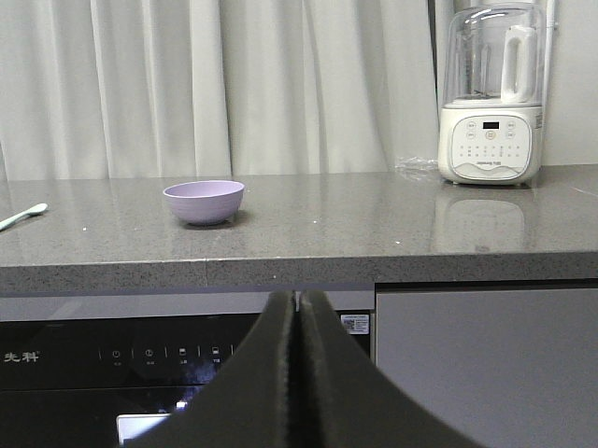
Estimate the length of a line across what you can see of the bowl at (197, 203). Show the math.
Physical size ≈ 11.5 cm
Edge pixels: (167, 203), (240, 203)
Size in the image = 240 - 167 = 73 px
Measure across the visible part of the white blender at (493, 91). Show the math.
Physical size ≈ 23.5 cm
Edge pixels: (443, 87), (546, 97)
Size in the image = √((546 - 443)² + (97 - 87)²) = 103 px
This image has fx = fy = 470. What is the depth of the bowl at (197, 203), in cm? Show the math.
Depth = focal length · physical size / size in the image = 470 · 11.5 / 73 = 74.0 cm
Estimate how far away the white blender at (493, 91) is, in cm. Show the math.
Depth = focal length · physical size / size in the image = 470 · 23.5 / 103 = 107.2 cm
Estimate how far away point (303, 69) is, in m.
1.189
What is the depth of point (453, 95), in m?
1.097
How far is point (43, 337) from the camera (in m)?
0.663
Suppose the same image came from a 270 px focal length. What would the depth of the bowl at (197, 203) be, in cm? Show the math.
Depth = focal length · physical size / size in the image = 270 · 11.5 / 73 = 42.5 cm
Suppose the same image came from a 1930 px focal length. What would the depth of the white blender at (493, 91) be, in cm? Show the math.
Depth = focal length · physical size / size in the image = 1930 · 23.5 / 103 = 440.3 cm
